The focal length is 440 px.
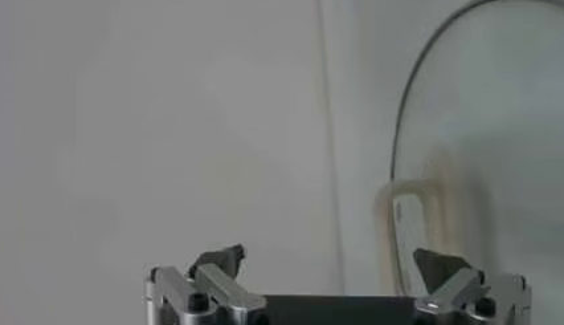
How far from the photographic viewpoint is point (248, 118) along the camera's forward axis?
0.61 meters

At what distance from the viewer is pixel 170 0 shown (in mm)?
619

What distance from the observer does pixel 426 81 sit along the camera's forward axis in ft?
1.11

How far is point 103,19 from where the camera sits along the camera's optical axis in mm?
613

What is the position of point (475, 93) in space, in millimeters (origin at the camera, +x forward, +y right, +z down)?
(274, 126, -45)

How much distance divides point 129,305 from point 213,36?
383 mm

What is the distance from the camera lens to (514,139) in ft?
0.79

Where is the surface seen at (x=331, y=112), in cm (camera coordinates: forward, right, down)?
(60.9, 7.1, -7.1)

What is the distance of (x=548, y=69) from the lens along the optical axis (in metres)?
0.21

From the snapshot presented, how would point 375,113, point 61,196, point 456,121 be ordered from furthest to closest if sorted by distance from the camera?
point 61,196
point 375,113
point 456,121

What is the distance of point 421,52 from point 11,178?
0.55 meters

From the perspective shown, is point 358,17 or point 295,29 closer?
point 358,17

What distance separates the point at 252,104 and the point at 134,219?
223 millimetres

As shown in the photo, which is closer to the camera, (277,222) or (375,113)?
(375,113)

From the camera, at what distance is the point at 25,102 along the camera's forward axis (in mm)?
604

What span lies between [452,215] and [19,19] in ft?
2.00

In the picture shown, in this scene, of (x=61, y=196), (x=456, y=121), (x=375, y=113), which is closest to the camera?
(x=456, y=121)

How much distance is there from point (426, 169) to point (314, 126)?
280 millimetres

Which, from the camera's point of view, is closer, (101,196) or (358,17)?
(358,17)

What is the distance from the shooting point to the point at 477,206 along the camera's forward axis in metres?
0.28

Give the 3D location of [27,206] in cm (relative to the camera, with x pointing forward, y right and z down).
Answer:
(59.9, -33.5, 5.7)

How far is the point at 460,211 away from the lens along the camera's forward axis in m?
0.31

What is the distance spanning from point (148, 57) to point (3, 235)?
30.1 centimetres
